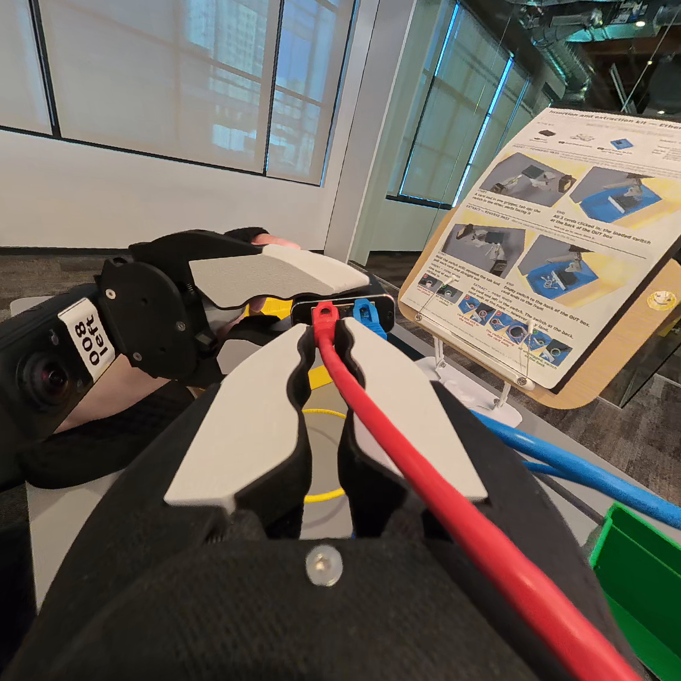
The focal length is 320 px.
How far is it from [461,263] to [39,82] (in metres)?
2.80

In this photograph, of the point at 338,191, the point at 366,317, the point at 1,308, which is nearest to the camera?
the point at 366,317

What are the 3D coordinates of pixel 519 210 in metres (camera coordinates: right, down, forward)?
(0.283, -0.207, 0.519)

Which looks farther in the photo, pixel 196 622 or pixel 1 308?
pixel 1 308

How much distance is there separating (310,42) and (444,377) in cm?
343.6

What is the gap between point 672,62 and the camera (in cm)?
408.2

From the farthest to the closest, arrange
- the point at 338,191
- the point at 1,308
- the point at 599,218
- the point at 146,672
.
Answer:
the point at 338,191
the point at 1,308
the point at 599,218
the point at 146,672

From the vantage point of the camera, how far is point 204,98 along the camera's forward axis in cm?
246.2

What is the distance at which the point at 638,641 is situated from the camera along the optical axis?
0.34 metres

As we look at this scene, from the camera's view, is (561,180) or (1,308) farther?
(1,308)

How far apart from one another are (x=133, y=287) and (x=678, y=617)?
1.878 ft

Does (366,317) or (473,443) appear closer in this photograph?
(473,443)

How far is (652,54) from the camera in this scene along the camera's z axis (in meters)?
3.83

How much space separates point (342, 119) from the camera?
3247mm

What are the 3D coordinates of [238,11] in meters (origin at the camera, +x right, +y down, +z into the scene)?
(-0.762, -2.441, 2.357)

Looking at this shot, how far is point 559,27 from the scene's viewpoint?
3.39 m

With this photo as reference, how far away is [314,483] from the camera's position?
0.40 m

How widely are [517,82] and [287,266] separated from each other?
21.879 feet

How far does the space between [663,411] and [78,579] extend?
3531 millimetres

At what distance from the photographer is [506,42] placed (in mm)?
4229

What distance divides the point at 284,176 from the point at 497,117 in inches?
155.51

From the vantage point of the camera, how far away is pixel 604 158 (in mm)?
483

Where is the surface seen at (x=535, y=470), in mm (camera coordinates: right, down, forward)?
(118, 79, 196)
